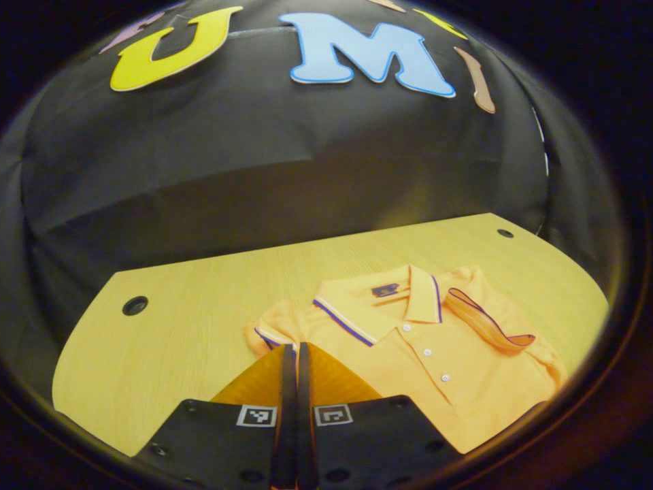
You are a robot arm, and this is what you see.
Does the surface at (291, 258) lie beyond 19 cm of the camera?
Yep.

What's the distance from my viewpoint to the table at pixel (179, 320) in cm? A rough figure will do.
23 cm.

What depth would a depth sensor at the camera report for the surface at (265, 178) in cm? A rough figure will do.
37 cm.

Need the closer of the surface at (350, 157) and the surface at (213, 374) to the camera.
The surface at (213, 374).

How far away from the viewer does the surface at (314, 371) sit in cm? A rough figure will do.
9 cm.

